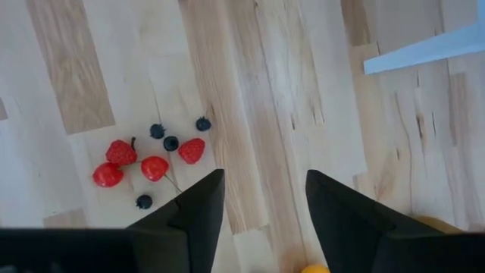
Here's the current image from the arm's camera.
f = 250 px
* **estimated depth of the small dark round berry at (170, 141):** 24.5cm.
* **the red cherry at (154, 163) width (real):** 2.3cm.
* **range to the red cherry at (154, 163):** 23.4cm.
